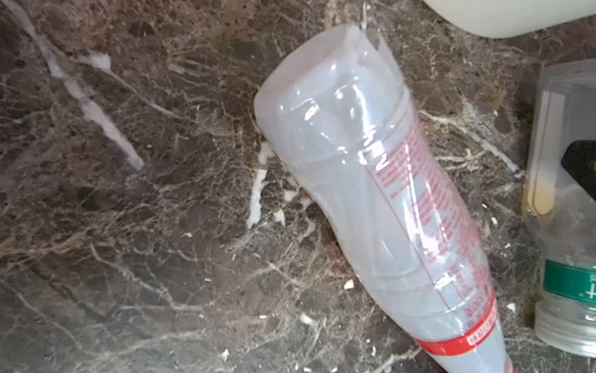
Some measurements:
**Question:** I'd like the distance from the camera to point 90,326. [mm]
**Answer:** 145

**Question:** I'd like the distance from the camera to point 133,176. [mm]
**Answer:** 155

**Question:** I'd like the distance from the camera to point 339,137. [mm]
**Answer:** 135

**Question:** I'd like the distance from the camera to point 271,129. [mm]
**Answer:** 137

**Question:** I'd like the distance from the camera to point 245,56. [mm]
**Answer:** 183

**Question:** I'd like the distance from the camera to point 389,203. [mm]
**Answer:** 148

